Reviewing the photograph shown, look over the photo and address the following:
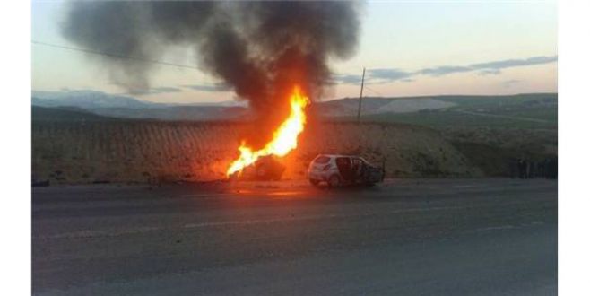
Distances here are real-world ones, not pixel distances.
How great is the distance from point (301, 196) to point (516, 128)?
44130 millimetres

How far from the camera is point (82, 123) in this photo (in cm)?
3061

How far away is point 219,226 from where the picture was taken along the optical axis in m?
9.95

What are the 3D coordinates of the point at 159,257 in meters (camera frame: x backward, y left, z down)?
(-7.39, 1.73, 1.40)

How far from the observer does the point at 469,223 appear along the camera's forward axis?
1141 cm

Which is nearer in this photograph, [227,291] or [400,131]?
[227,291]

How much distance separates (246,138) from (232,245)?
15.3m

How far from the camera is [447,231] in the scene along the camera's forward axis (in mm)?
10281

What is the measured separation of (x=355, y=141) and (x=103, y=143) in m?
15.2

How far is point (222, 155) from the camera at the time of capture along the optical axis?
1168 inches

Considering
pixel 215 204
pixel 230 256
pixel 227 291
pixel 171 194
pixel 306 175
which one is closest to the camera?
pixel 227 291

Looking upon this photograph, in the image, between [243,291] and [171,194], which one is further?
[171,194]

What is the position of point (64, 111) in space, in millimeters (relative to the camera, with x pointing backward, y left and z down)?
(-56562, 22534, -3544)

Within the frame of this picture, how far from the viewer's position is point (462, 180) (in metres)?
27.8

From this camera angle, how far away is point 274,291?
5980mm

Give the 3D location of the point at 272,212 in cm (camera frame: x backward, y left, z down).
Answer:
(-1202, 47, 133)

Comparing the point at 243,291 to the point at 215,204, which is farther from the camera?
the point at 215,204

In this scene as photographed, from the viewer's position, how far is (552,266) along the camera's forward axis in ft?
25.1

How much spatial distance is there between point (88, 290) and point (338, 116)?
44718 mm

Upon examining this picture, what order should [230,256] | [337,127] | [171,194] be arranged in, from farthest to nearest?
[337,127]
[171,194]
[230,256]

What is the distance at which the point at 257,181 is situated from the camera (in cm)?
2227

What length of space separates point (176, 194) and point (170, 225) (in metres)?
6.16

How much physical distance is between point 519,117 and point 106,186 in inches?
2587
